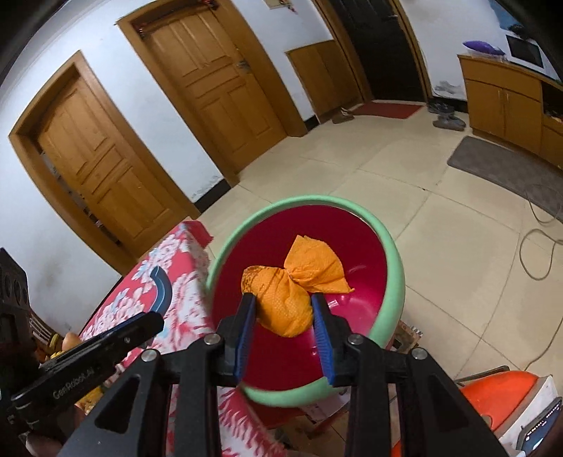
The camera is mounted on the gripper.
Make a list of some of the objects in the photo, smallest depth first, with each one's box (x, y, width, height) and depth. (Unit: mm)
red green plastic basin: [207, 195, 198, 212]; 146 mm
red floral tablecloth: [81, 221, 205, 236]; 332 mm
gray shoe: [428, 102, 27, 13]; 1211 mm
red doormat: [352, 101, 71, 18]; 1634 mm
wooden cabinet: [286, 40, 75, 82]; 1719 mm

